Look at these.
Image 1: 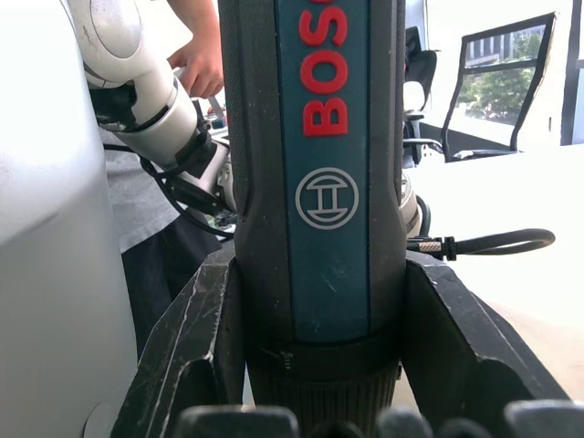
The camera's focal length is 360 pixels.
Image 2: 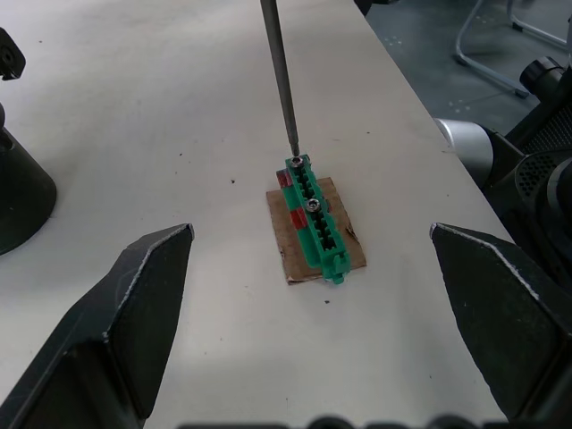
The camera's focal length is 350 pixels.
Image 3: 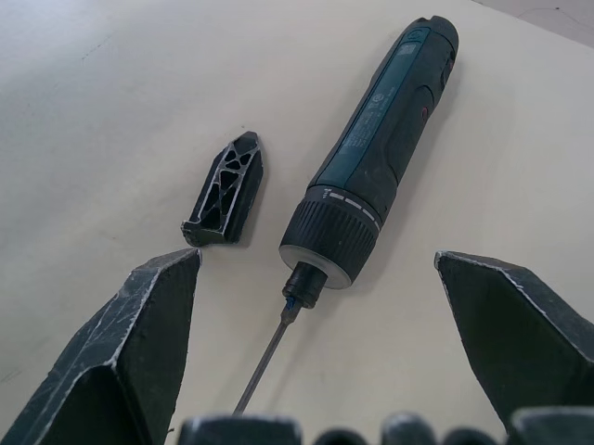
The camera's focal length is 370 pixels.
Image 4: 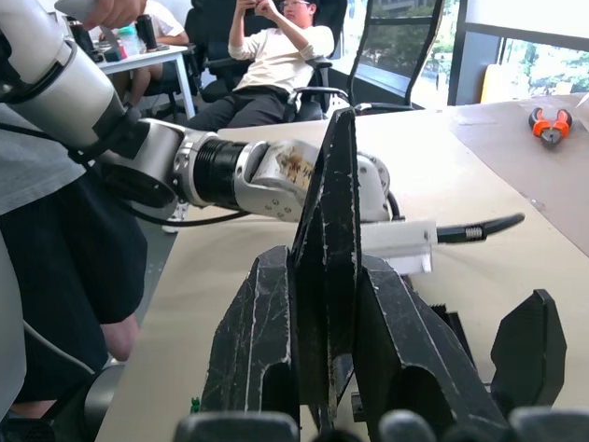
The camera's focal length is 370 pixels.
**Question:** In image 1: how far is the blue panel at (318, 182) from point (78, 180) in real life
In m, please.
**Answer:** Best guess: 0.138 m.

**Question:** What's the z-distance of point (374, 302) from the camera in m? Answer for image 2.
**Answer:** 0.116 m, roughly.

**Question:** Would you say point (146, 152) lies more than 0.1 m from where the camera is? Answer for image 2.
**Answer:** yes

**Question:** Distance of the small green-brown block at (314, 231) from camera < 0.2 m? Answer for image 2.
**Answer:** yes

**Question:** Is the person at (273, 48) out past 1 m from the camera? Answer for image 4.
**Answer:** yes

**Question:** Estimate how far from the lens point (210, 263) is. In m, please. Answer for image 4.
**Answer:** Depth: 0.361 m.

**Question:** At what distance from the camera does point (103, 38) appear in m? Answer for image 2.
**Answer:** 0.220 m, roughly.

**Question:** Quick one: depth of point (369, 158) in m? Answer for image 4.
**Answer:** Maybe 0.265 m.

